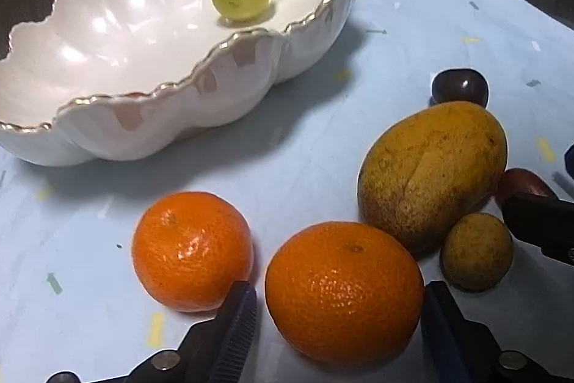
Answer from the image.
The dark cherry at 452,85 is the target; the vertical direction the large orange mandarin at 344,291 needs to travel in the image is up.
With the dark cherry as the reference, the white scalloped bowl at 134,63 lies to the left in the picture.
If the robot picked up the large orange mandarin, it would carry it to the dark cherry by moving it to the right in the frame.
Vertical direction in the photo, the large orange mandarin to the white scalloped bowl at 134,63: up.
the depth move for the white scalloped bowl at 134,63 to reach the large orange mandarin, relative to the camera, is closer
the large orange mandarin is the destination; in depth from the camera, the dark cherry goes closer
